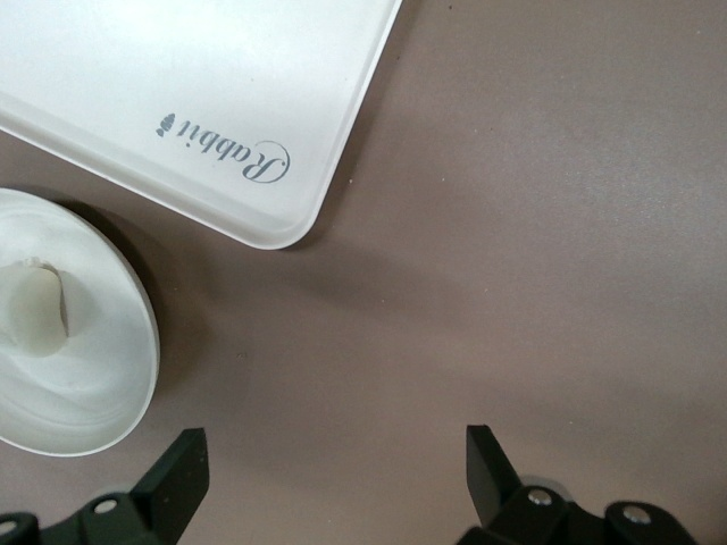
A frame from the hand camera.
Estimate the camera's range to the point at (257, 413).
Around 319 millimeters.
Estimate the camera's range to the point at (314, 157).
Around 261 millimeters.
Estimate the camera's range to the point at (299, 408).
Around 311 millimeters.
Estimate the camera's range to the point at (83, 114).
Around 278 millimeters.
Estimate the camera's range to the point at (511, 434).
Around 287 millimeters.
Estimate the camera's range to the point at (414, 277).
Around 272 millimeters.
